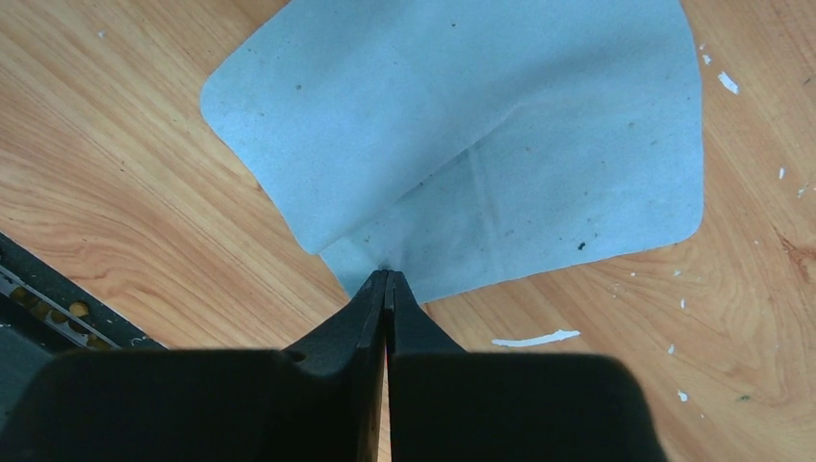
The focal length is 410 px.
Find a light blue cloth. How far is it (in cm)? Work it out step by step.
Position in the image: (463, 135)
Edge pixels: (234, 150), (701, 150)
Apparent span = 701 − 234 = 467 px
Actual span ≈ 15.3 cm
Depth = focal length × actual span ÷ apparent span = 410 × 15.3 ÷ 467 = 13.4 cm
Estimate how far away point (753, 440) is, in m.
0.181
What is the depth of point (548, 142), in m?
0.133
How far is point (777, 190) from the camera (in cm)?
13.9
